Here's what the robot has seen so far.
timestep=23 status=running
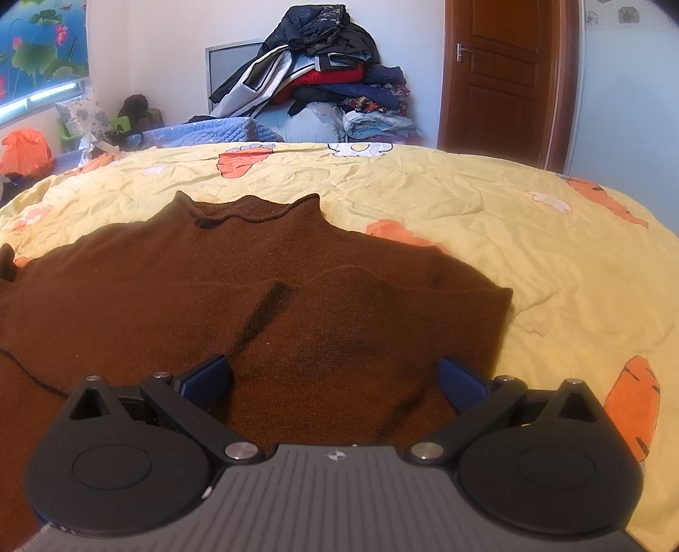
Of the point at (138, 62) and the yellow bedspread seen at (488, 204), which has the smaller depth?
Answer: The yellow bedspread seen at (488, 204).
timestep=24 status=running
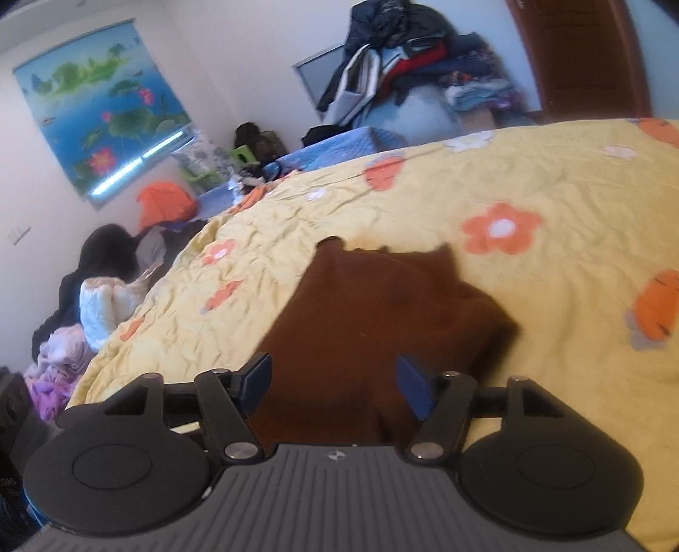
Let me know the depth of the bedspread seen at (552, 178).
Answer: Approx. 33.7 centimeters.
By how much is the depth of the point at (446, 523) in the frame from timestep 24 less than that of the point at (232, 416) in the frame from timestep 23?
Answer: 8.0 centimeters.
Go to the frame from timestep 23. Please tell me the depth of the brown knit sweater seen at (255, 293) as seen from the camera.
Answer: Approx. 17.9 centimeters.
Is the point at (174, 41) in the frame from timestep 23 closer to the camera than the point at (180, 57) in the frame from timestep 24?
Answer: Yes.
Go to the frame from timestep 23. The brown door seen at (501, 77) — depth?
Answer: Approx. 168.3 centimeters.
